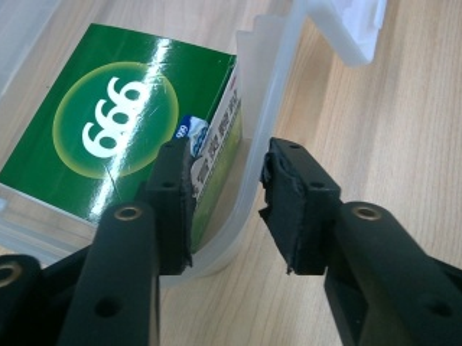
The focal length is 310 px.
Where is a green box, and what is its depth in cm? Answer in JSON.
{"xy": [140, 80], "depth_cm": 12.9}
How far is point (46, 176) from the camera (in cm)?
12.1
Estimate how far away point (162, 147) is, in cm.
9.7
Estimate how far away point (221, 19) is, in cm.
24.0
